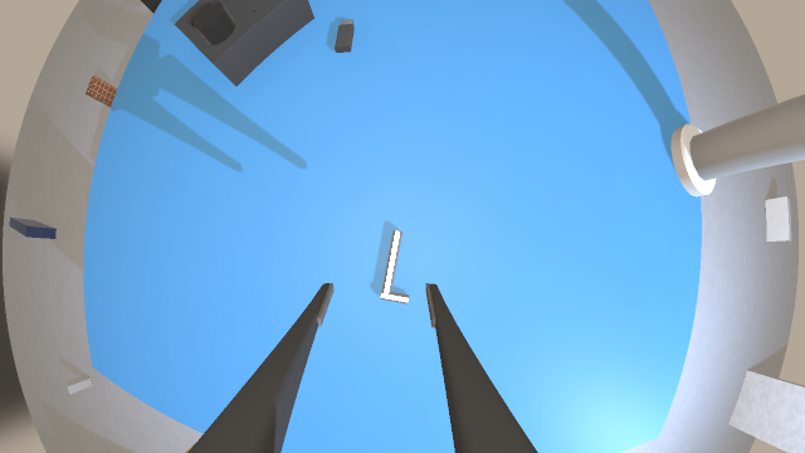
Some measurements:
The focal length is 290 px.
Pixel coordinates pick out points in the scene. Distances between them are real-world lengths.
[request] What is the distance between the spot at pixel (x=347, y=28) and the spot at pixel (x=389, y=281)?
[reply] 232 mm
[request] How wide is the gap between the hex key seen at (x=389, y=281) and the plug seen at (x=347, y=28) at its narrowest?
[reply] 170 mm
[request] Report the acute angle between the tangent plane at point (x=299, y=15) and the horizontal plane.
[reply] 90 degrees
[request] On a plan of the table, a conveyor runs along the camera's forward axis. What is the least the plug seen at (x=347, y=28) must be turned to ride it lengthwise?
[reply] 2 degrees
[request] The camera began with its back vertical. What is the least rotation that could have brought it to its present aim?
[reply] 86 degrees
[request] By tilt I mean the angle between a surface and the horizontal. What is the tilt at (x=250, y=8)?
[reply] 0 degrees
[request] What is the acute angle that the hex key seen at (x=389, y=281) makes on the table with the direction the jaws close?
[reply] 79 degrees
